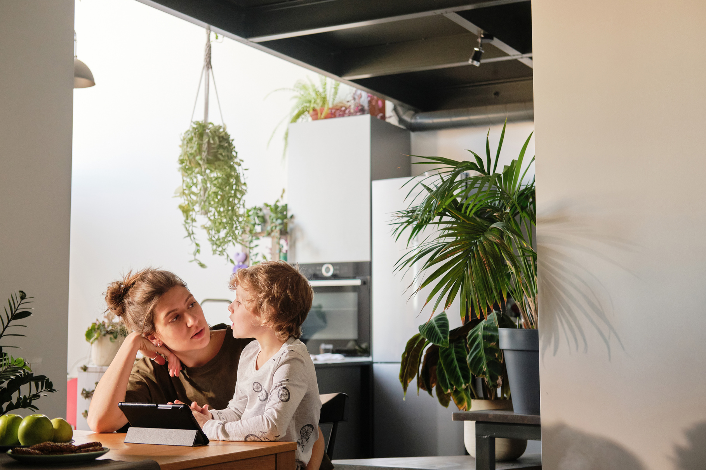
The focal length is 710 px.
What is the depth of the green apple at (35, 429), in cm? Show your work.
Edge pixels: (17, 429), (53, 429)
Real size: about 7.0 cm
Size in pixels = 53 - 17 = 36 px
Depth = focal length * real size / size in pixels = 710 * 7.0 / 36 = 138.1 cm
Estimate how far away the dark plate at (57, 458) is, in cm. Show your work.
Edge pixels: (6, 454), (108, 452)
Real size: about 18.5 cm
Size in pixels = sqrt((108 - 6)^2 + (454 - 452)^2) = 102 px
Depth = focal length * real size / size in pixels = 710 * 18.5 / 102 = 128.8 cm
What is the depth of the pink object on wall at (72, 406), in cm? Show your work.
Edge pixels: (74, 378), (73, 428)
Real size: about 36.9 cm
Size in pixels = sqrt((74 - 73)^2 + (428 - 378)^2) = 50 px
Depth = focal length * real size / size in pixels = 710 * 36.9 / 50 = 524.0 cm
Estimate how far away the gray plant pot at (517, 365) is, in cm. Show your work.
Edge pixels: (518, 328), (520, 414)
Real size: about 30.8 cm
Size in pixels = sqrt((520 - 518)^2 + (414 - 328)^2) = 86 px
Depth = focal length * real size / size in pixels = 710 * 30.8 / 86 = 254.3 cm
